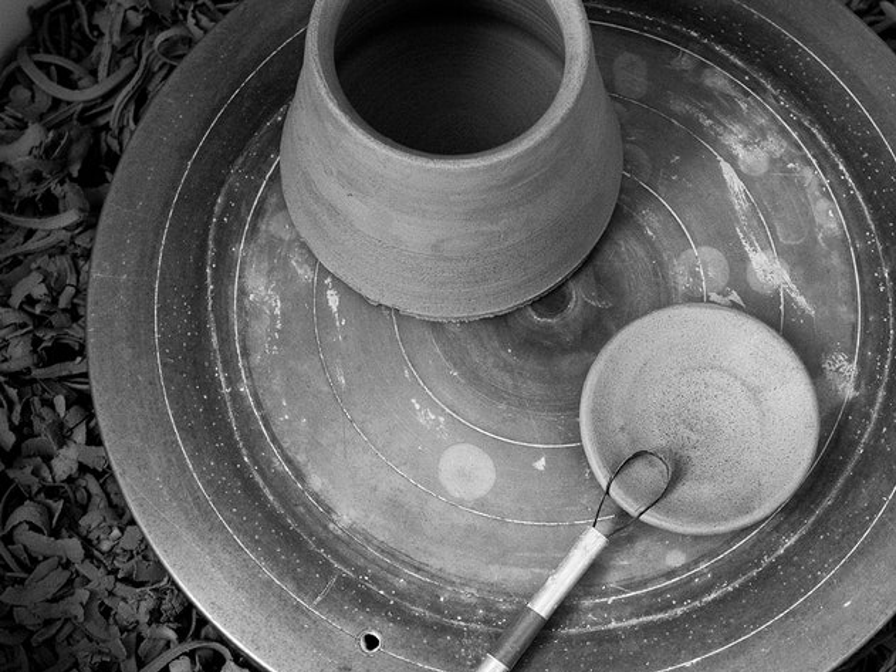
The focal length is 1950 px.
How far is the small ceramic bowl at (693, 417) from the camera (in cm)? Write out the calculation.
Opposite edges: (579, 419), (820, 419)
Physical size ≈ 7.7 cm
Size in the image = 820 - 579 = 241 px
Depth = focal length * physical size / size in the image = 1950 * 7.7 / 241 = 62.3 cm
